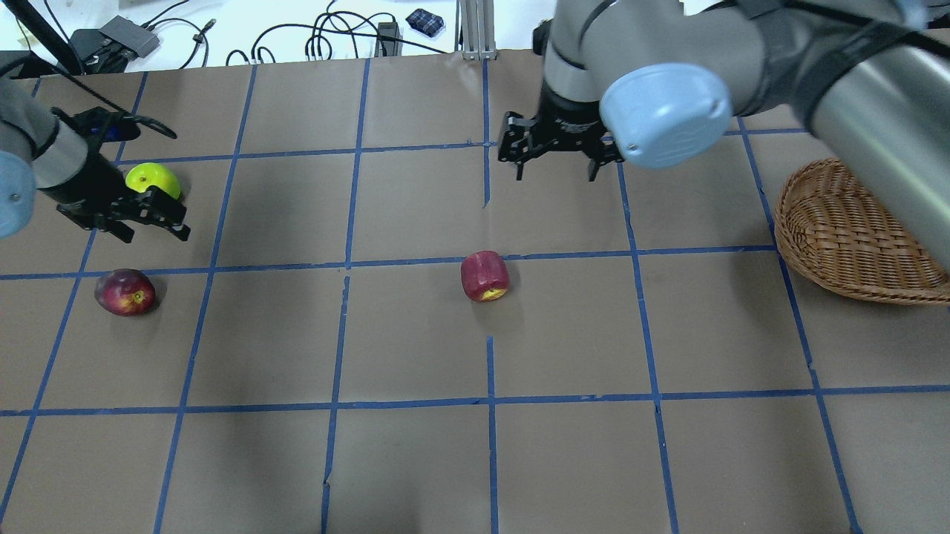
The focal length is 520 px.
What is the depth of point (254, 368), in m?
0.827
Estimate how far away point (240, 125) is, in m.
1.037
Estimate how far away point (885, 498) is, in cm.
70.9
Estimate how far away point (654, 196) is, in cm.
91.6
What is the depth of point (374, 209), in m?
0.938
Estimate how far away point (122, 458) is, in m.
0.776
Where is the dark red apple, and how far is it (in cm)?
(125, 292), 82.0 cm
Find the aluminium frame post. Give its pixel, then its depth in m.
(474, 19), 0.980 m
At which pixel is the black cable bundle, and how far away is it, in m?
(344, 27), 1.225 m
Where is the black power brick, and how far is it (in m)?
(390, 41), 1.177 m
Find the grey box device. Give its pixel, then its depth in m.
(111, 48), 1.228 m
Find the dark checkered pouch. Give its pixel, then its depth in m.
(430, 24), 1.205 m
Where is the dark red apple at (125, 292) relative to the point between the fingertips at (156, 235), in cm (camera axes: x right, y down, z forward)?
-8.5, 8.7, 5.8
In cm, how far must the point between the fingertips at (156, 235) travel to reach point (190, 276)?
15.4
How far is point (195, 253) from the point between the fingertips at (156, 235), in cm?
15.9
